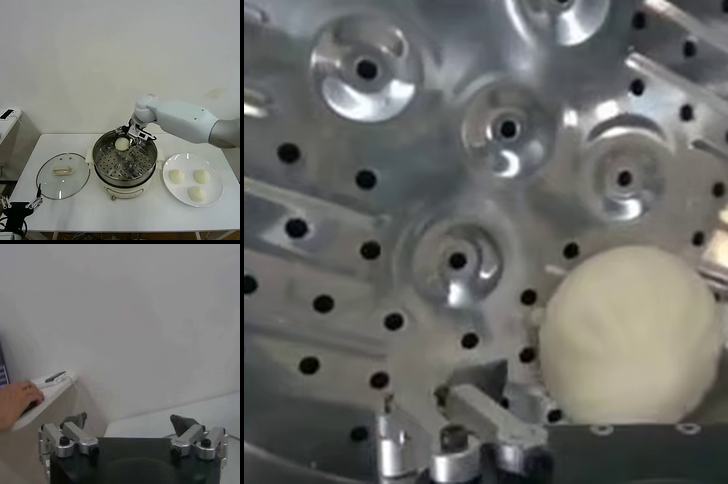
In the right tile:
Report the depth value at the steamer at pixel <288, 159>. It's about 0.209 metres away.
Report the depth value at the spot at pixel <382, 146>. It's about 0.214 metres away.
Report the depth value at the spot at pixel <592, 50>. It's about 0.219 metres away.
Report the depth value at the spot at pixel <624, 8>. It's about 0.218 metres away.
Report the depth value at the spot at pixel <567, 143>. It's about 0.226 metres away.
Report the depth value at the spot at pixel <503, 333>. It's about 0.246 metres away.
